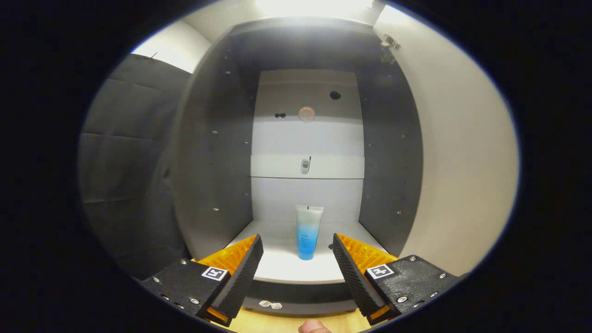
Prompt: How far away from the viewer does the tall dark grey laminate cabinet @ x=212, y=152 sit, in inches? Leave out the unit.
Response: 9.7

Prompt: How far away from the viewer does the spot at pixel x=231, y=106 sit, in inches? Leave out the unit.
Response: 11.5

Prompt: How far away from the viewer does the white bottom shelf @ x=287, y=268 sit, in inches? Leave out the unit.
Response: 8.5

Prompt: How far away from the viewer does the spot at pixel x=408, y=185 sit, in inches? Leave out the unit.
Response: 8.3

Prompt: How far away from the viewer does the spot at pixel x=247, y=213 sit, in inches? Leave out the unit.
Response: 16.0

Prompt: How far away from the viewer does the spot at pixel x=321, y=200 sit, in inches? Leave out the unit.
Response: 17.6

